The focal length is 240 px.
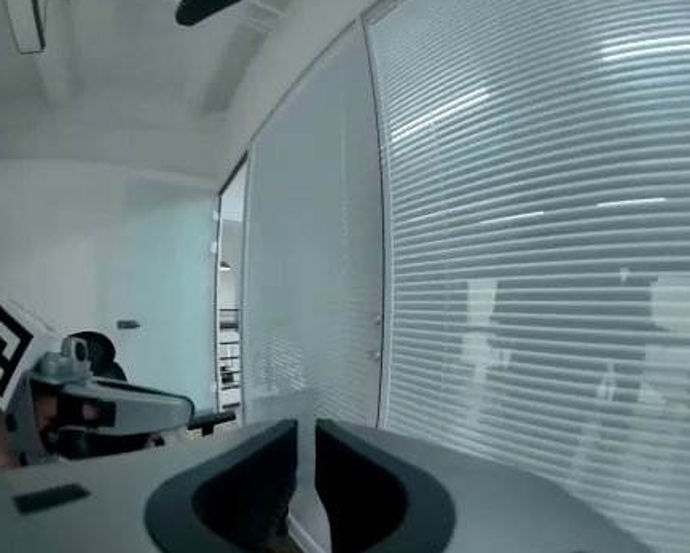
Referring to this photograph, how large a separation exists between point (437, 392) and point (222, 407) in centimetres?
230.0

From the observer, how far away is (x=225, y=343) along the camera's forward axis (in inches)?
87.55

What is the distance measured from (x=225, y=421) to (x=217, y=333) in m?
1.321

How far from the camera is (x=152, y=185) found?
1.785m

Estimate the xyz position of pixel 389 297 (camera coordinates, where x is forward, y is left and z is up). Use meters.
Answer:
(0.634, -0.118, -0.053)

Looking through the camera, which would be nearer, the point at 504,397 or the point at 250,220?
the point at 504,397

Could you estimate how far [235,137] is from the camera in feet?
6.223

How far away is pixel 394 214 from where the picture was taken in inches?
25.48

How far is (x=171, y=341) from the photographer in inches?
68.64

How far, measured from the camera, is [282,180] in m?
1.150

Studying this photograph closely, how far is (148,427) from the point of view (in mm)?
124

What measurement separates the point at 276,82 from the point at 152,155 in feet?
4.864

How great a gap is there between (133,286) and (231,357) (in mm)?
1167

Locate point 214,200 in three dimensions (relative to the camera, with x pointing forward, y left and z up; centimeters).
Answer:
(221.2, 130.6, 81.0)

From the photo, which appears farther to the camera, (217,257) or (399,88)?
(217,257)

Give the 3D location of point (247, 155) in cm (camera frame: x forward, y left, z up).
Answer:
(159.3, 68.2, 89.8)

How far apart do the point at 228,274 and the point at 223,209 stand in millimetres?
685

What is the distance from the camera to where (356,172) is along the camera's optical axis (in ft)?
2.540

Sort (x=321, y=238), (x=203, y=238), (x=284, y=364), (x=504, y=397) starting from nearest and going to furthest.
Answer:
(x=504, y=397)
(x=321, y=238)
(x=284, y=364)
(x=203, y=238)

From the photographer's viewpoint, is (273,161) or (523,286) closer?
(523,286)

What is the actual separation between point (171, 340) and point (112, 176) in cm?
161.4

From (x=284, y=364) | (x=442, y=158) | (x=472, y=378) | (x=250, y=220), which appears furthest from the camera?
(x=250, y=220)

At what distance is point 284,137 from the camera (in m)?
1.188
